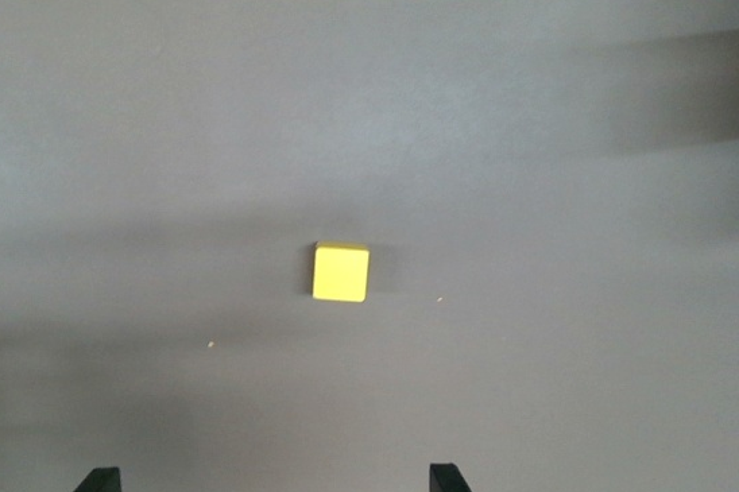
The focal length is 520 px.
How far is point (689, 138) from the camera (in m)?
0.503
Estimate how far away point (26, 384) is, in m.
0.571
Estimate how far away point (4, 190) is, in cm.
52.6
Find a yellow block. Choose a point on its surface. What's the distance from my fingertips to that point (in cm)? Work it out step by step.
Where the fingertips would meet: pixel (276, 475), depth ~ 16.4 cm
Yellow block: pixel (341, 271), depth ~ 49.6 cm
Forward = object depth - fingertip depth = 49.6 - 16.4 = 33.2 cm
Right of the fingertips ~ 4.0 cm
Down from the fingertips ~ -7.3 cm
Distance = sqrt(forward**2 + right**2 + down**2) = sqrt(33.2**2 + 4.0**2 + (-7.3)**2) = 34.2 cm
